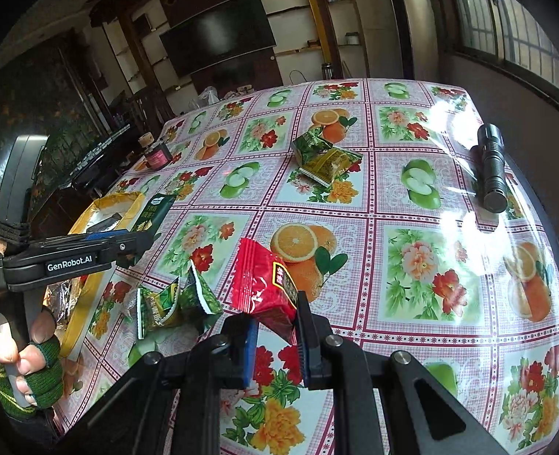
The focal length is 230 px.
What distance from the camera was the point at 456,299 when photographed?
0.439 ft

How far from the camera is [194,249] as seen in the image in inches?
9.73

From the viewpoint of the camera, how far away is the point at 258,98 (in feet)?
1.508

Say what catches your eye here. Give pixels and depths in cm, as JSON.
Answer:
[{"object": "red packet", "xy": [266, 287], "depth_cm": 8.1}]

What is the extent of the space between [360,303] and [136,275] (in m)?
0.260

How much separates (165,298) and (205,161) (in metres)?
0.297

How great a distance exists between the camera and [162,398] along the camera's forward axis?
47 mm

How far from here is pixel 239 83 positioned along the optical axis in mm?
2120

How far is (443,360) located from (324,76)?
7.201ft

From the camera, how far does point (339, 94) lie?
1.202 feet

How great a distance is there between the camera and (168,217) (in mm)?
310

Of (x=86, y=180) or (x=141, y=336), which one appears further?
(x=86, y=180)

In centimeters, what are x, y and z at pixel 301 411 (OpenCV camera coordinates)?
(1.5, 12.4, 11.5)

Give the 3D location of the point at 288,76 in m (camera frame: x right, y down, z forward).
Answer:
(0.094, -1.564, 1.967)

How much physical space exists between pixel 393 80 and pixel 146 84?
10.058 feet

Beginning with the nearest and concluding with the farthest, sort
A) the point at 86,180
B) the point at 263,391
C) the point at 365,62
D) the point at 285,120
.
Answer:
the point at 263,391 < the point at 285,120 < the point at 86,180 < the point at 365,62

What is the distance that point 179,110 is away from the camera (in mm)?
2510

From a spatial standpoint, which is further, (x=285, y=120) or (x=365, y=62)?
(x=365, y=62)
